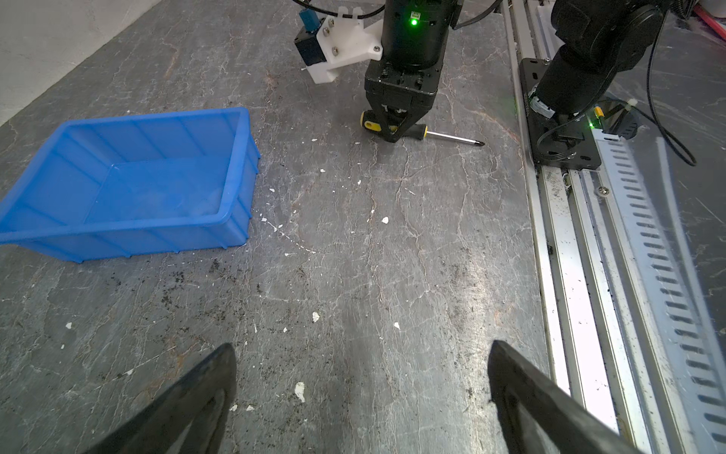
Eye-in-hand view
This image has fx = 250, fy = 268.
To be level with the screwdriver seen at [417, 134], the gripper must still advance 11 in.
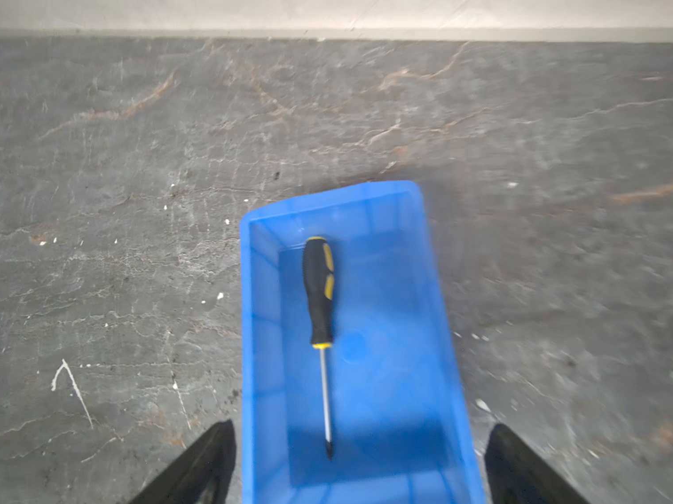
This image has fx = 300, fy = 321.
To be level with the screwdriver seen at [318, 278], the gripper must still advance 6 in.
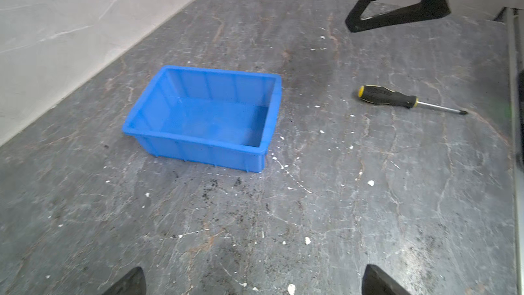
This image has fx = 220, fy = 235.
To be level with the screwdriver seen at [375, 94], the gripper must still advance 12 in.
